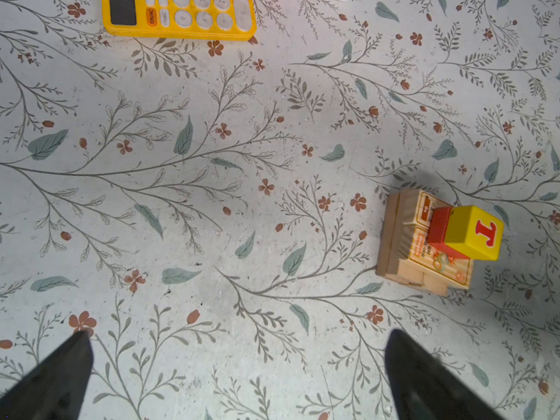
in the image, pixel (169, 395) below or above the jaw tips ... Below.
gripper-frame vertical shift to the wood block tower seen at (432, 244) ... 6.4 centimetres down.
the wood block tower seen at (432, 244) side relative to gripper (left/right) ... Right.
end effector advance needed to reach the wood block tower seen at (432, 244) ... 12.9 centimetres.
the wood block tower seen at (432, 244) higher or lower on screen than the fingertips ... Higher.
